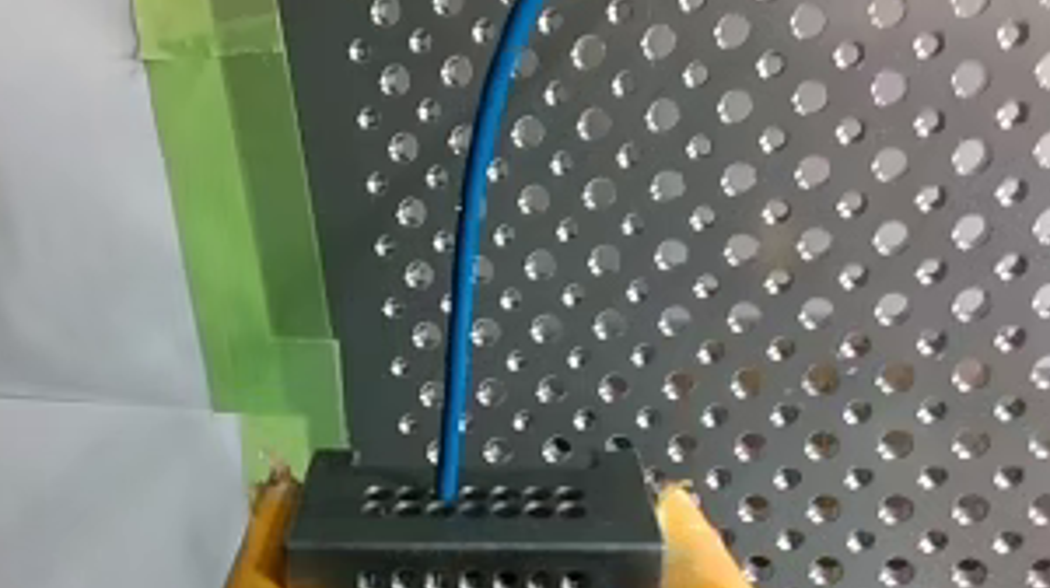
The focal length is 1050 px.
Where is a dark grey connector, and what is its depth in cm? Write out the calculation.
Location: (474, 526)
Edges: (288, 542), (659, 542)
Size in pixels = 659 - 288 = 371 px
Actual size ≈ 4.0 cm
Distance = focal length · actual size / size in pixels = 1050 · 4.0 / 371 = 11.3 cm
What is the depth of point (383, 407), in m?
0.35
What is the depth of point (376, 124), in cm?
33.2
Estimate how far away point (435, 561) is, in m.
0.11
